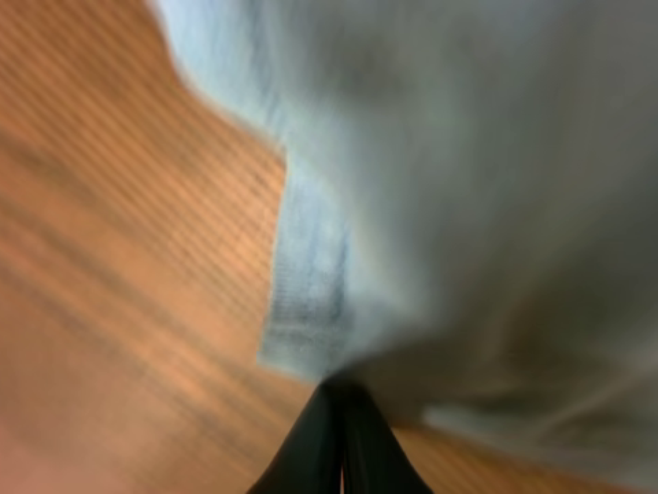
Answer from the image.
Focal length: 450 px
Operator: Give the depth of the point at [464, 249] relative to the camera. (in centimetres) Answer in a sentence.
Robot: In camera coordinates, the point at [464, 249] has a depth of 7.7 cm.
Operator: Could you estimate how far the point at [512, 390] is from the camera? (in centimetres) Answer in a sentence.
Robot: Along the camera's viewing axis, the point at [512, 390] is 8.4 cm out.
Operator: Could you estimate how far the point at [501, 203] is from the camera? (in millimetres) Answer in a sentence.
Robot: From the lens, the point at [501, 203] is about 72 mm away.
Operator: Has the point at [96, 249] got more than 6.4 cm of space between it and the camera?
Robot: Yep
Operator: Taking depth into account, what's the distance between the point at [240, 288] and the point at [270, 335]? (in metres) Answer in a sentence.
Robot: The real-world distance between the point at [240, 288] and the point at [270, 335] is approximately 0.012 m.
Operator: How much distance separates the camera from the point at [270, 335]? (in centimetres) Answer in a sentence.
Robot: The point at [270, 335] has a depth from the camera of 9.8 cm.
